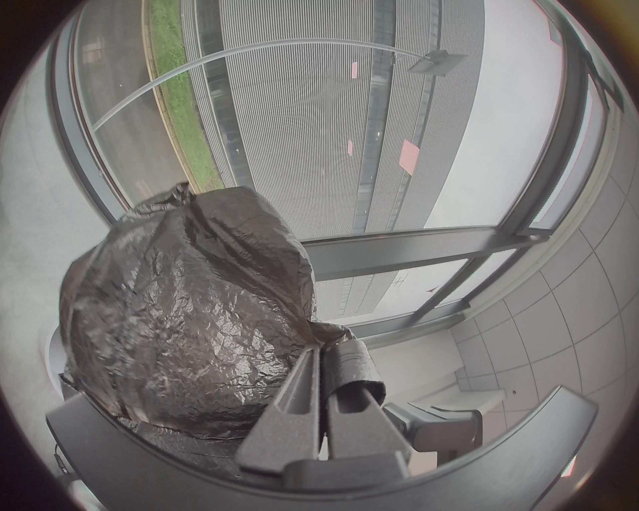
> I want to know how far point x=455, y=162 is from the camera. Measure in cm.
51.5cm
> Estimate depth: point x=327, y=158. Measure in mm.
482mm
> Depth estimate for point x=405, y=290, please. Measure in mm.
1327mm
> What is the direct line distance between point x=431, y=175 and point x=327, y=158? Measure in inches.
16.2in
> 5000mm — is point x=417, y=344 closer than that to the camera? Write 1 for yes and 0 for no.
1
